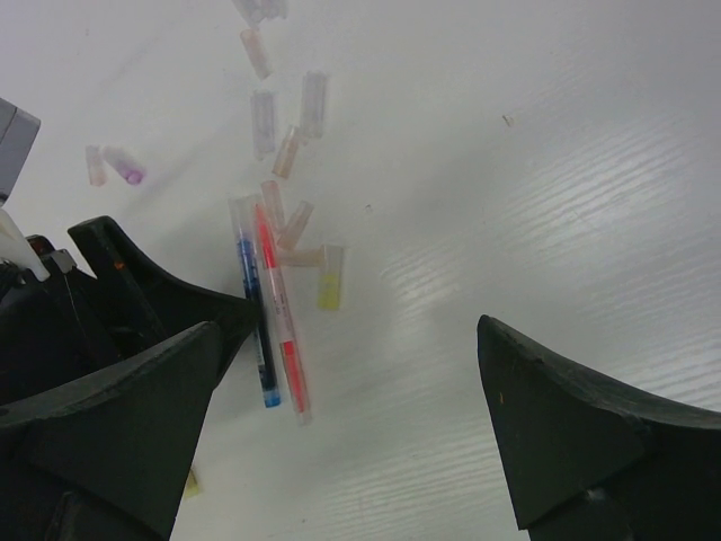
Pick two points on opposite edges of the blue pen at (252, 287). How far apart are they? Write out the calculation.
Physical span ≈ 14.0 cm
Edges: (242, 198), (267, 406)
Span in pixels = √((267 − 242)² + (406 − 198)²) = 209 px
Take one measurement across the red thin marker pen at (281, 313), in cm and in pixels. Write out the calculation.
Physical span ≈ 14.6 cm
Edges: (258, 204), (305, 422)
Span in pixels = √((305 − 258)² + (422 − 204)²) = 223 px
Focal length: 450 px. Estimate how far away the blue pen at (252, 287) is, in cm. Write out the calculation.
Depth = focal length × physical span / span in pixels = 450 × 14.0 / 209 = 30.1 cm
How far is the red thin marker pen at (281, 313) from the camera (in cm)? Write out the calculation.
Depth = focal length × physical span / span in pixels = 450 × 14.6 / 223 = 29.5 cm
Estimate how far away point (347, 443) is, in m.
0.271
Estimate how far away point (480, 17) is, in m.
0.244
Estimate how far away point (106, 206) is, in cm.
35.9
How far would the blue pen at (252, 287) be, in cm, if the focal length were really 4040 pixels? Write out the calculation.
Depth = focal length × physical span / span in pixels = 4040 × 14.0 / 209 = 270.6 cm
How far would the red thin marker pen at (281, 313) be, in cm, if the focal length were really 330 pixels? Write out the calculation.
Depth = focal length × physical span / span in pixels = 330 × 14.6 / 223 = 21.6 cm
